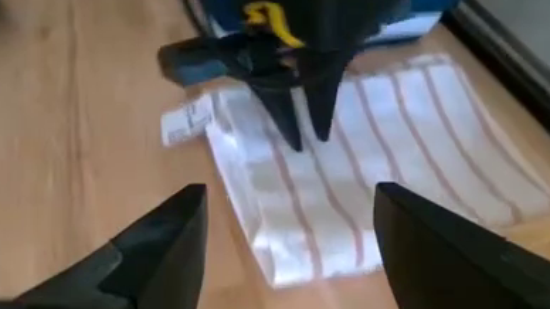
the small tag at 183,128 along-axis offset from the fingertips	26.9 centimeters
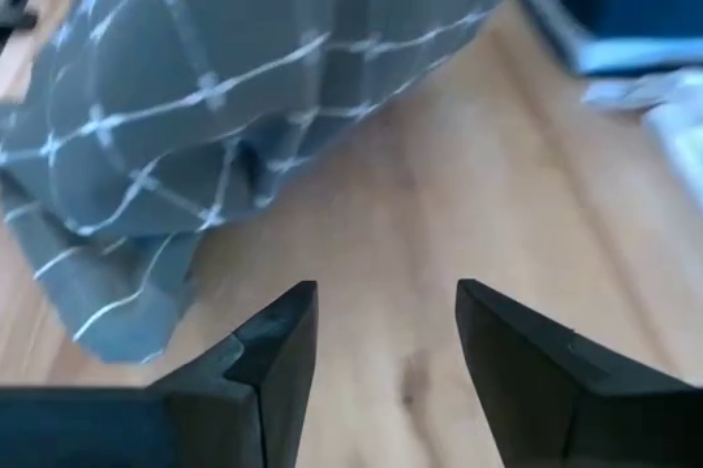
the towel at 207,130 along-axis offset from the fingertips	2.8 centimeters
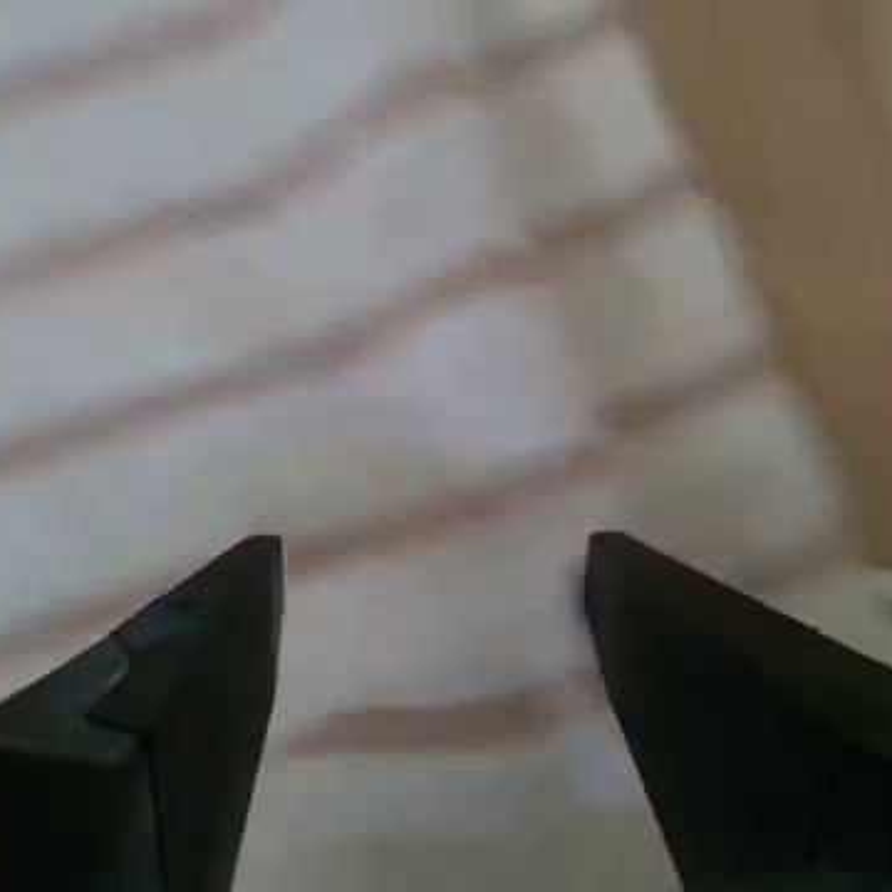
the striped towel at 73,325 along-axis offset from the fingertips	5.0 centimeters
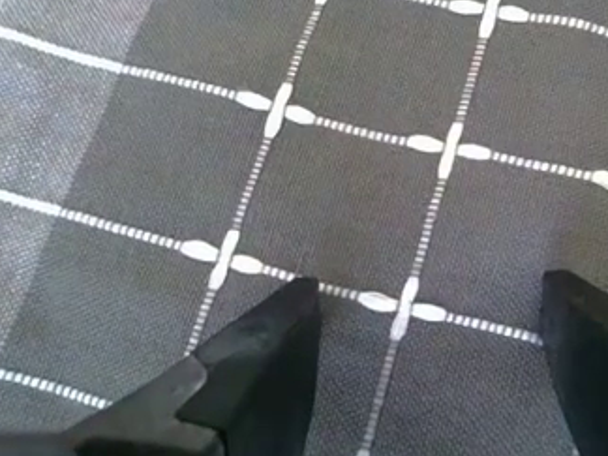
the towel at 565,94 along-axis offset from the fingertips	2.4 centimeters
